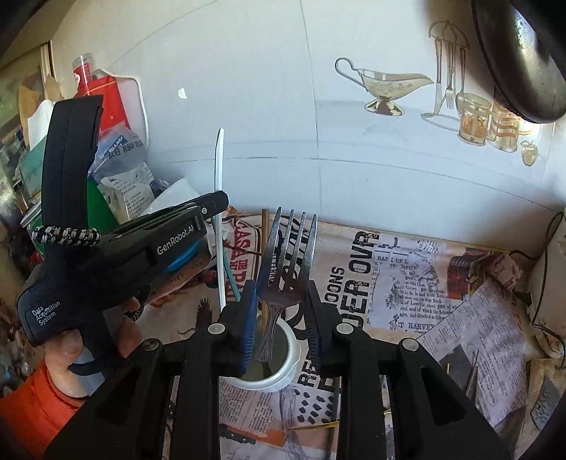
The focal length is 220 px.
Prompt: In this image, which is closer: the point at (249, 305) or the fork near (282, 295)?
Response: The point at (249, 305).

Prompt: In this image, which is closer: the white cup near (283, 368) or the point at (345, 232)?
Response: The white cup near (283, 368).

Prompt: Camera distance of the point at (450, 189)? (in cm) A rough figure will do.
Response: Approx. 26 cm.

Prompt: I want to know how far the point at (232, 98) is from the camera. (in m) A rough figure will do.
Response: Approx. 0.29 m.

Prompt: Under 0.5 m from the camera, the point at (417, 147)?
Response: Yes.

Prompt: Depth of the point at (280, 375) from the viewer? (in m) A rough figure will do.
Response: Approx. 0.18 m.

